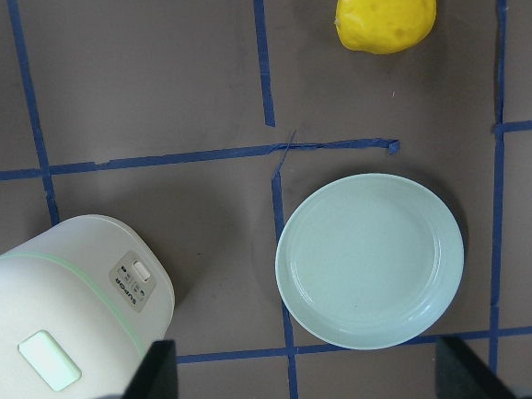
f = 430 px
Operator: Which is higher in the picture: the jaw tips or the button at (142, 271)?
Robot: the button at (142, 271)
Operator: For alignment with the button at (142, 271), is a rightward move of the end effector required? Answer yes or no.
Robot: no
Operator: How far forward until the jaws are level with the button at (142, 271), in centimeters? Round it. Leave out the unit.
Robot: 24
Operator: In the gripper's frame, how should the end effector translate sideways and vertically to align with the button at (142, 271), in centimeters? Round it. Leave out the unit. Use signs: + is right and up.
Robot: [-13, -4]
